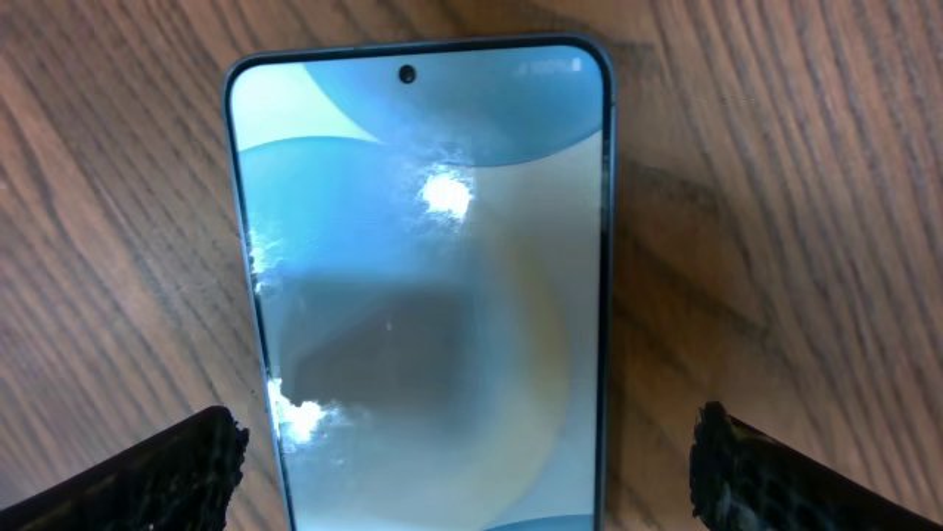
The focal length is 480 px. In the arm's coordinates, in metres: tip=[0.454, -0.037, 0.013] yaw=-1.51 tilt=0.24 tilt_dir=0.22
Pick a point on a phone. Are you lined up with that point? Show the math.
Phone: pixel (420, 152)
Where the gripper would land: (470, 413)
Error right in the image ≈ -0.010 m
Error up in the image ≈ 0.055 m
Image right, in the arm's axes = (cos(yaw), sin(yaw)) = (cos(-1.51), sin(-1.51)) = (0.061, -0.998)
Image up, in the arm's axes = (-sin(yaw), cos(yaw)) = (0.998, 0.061)
Move = error right × image right + error up × image up = -0.010 × (0.061, -0.998) + 0.055 × (0.998, 0.061) = (0.054, 0.013) m
New position = tip + move = (0.454, -0.037) + (0.054, 0.013) = (0.508, -0.024) m
Length of the move = √(0.054² + 0.013²) = 0.056 m
Lined up (within 0.02 m)? 0.056 ≥ 0.02, so no
